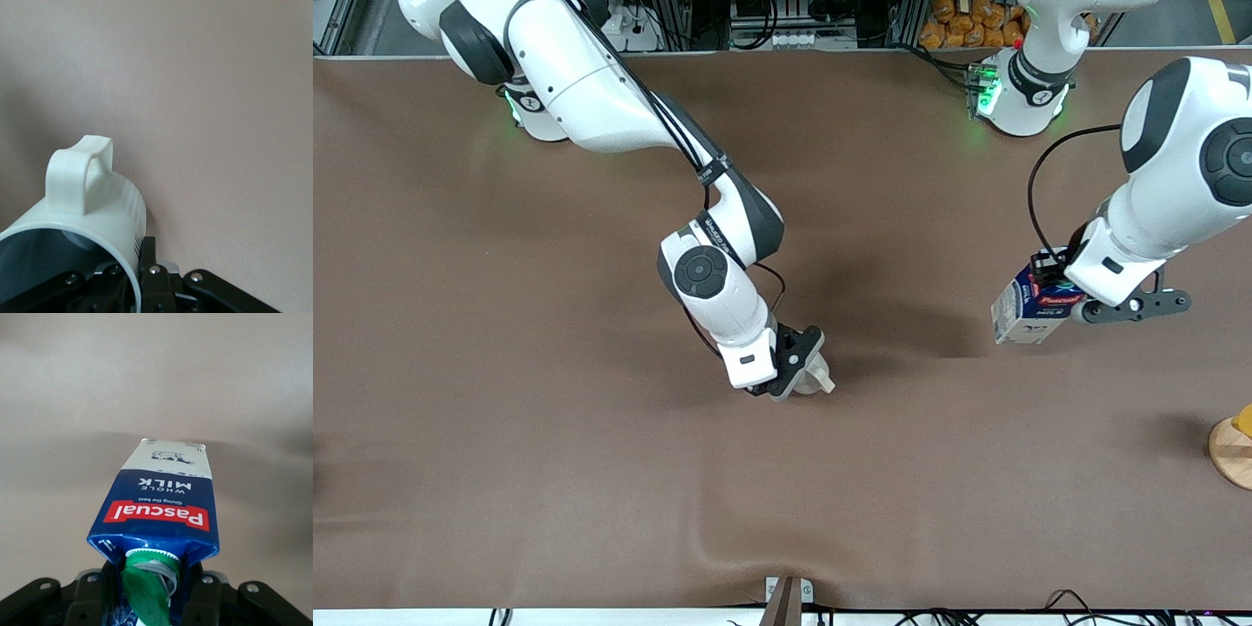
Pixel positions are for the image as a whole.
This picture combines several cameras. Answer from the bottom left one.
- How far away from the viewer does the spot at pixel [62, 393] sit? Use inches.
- 17.1 inches
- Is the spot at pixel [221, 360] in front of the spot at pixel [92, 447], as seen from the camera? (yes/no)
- yes
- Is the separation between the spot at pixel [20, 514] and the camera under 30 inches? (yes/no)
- yes
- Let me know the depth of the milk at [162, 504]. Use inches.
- 5.6 inches
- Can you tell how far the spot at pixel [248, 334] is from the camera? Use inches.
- 14.9 inches
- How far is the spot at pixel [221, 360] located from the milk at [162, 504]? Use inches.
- 13.1 inches
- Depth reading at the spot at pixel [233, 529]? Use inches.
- 18.5 inches
